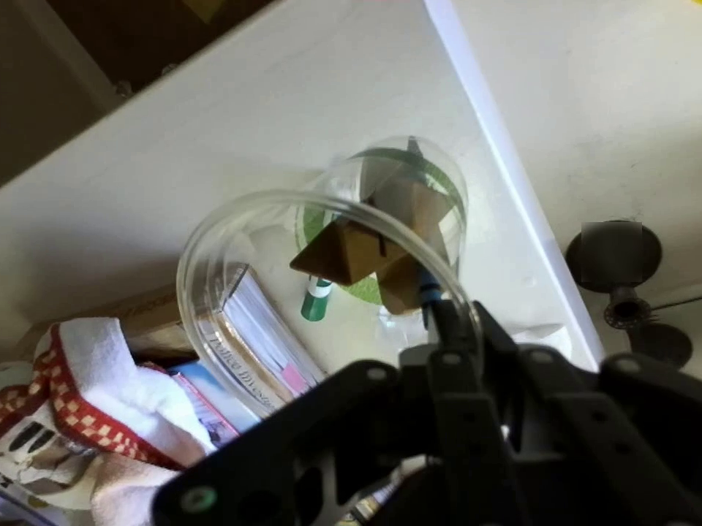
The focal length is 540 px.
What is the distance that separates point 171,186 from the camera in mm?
365

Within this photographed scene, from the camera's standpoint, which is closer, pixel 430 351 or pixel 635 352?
pixel 430 351

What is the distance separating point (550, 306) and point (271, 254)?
20.3 cm

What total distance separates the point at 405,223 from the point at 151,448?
31.8cm

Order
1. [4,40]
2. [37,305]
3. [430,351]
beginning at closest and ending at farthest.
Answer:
[430,351], [37,305], [4,40]

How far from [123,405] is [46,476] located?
8.1cm

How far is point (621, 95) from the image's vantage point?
18.90 inches

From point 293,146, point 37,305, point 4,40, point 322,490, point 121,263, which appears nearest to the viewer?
point 322,490

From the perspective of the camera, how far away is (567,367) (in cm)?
12.4

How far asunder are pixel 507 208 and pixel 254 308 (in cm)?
19.6

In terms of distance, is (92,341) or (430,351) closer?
(430,351)

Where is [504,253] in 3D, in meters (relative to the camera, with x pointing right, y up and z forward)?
(0.100, 0.006, 0.347)

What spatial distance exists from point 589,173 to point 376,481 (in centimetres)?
50.1

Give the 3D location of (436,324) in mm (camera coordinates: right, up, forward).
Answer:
(24, -18, 151)

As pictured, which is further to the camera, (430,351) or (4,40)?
(4,40)

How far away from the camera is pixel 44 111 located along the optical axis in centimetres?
127.5

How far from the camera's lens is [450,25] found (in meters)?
0.32

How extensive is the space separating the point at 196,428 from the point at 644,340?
0.51 metres

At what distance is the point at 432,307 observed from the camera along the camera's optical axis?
0.16m

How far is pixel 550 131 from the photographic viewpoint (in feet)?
1.70

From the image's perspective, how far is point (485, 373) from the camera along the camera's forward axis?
137 mm

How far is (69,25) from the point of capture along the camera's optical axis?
115.7 cm

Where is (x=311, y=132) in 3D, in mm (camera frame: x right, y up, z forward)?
(-23, 77, 319)
